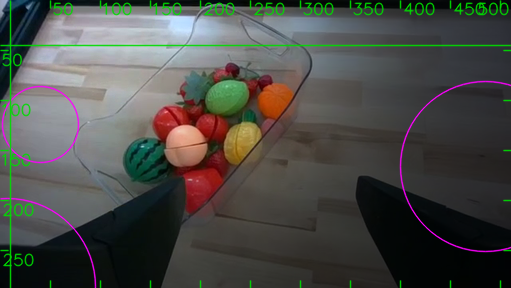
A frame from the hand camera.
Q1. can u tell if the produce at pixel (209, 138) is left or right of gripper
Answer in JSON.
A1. {"estimate": "left"}

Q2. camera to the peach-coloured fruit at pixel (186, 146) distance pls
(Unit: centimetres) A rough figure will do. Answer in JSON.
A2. {"estimate_cm": 31}

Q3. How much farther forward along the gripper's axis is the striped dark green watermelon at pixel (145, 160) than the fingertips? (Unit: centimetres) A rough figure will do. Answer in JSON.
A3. {"estimate_cm": 20}

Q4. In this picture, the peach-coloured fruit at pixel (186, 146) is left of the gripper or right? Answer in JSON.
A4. {"estimate": "left"}

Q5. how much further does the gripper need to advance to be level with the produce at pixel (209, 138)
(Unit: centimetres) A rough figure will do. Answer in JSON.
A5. {"estimate_cm": 22}

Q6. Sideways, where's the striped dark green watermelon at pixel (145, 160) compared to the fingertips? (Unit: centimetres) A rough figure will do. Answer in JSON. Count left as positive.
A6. {"left_cm": 15}

